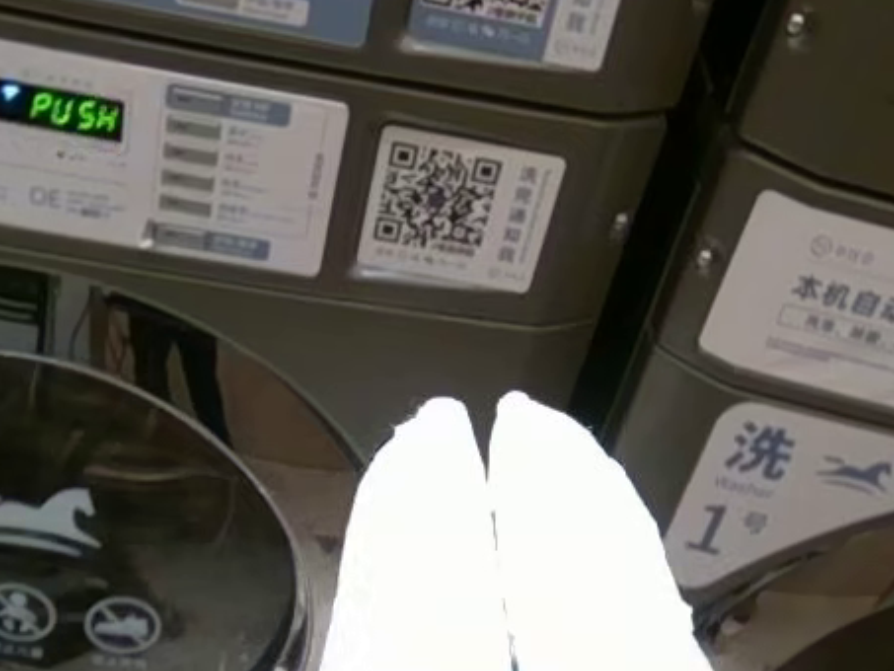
Operator: how wide the QR sticker at column 464, row 194 is?
Robot: Around 99 millimeters.
